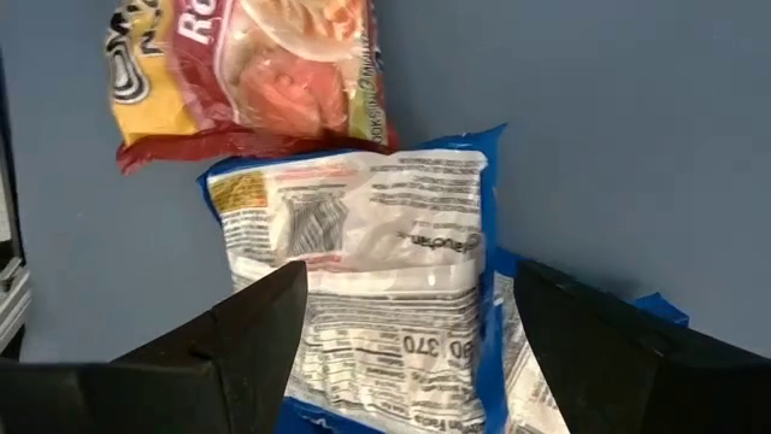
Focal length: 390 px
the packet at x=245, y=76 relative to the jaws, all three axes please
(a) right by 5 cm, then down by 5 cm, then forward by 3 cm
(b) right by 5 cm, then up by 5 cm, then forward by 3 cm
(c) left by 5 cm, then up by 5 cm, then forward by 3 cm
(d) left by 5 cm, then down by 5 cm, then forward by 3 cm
c

